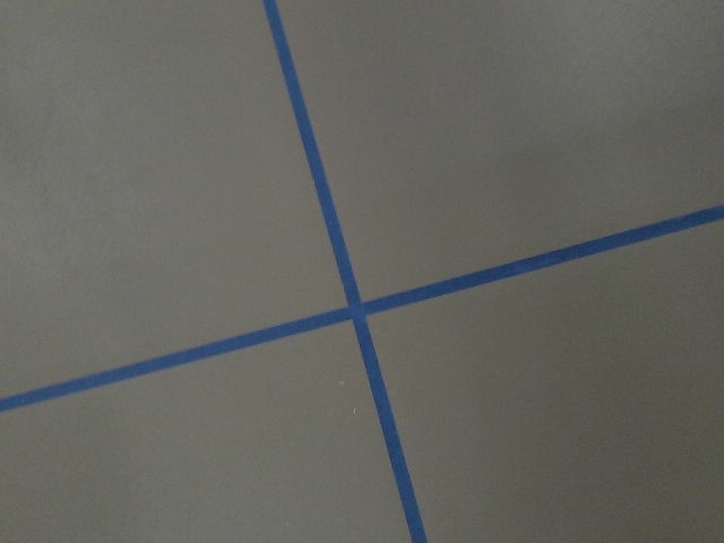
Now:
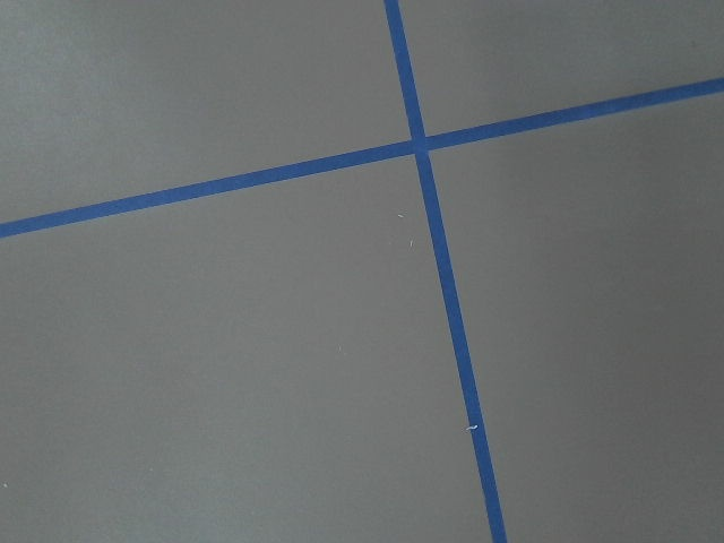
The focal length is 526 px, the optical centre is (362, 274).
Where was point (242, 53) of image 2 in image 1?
[184, 235]
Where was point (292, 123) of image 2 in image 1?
[233, 298]
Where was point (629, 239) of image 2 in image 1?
[575, 392]
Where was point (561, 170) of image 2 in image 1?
[498, 326]
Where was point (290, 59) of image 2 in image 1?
[229, 237]
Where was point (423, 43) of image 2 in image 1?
[353, 213]
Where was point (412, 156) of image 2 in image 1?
[350, 322]
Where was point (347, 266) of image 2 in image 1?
[293, 435]
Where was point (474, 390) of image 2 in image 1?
out of view
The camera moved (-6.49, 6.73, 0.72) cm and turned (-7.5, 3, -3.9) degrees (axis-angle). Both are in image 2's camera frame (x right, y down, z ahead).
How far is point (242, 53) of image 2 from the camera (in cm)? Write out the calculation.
Match in image 1: (184, 235)
Lens distortion: small
Without the rotation = (184, 235) rotated by (7.5, -3, 3.9) degrees = (154, 150)
Disparity in y = 150 − 53 = 97 px
Pixels from centre = 150 − 274 = -124 px
Depth = (focal length × move down − pixels from centre × move ahead) / disparity = (526 × 6.73 − (-124) × 0.72) / 97 = (3539.98 − (-89.28)) / 97 = 3629.26 / 97 = 37.4 cm
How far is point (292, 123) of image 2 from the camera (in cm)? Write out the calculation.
Match in image 1: (233, 298)
Lens distortion: small
Without the rotation = (233, 298) rotated by (7.5, -3, 3.9) degrees = (204, 219)
Disparity in y = 219 − 123 = 96 px
Pixels from centre = 219 − 274 = -55 px
Depth = (focal length × move down − pixels from centre × move ahead) / disparity = (526 × 6.73 − (-55) × 0.72) / 96 = (3539.98 − (-39.6)) / 96 = 3579.58 / 96 = 37.3 cm
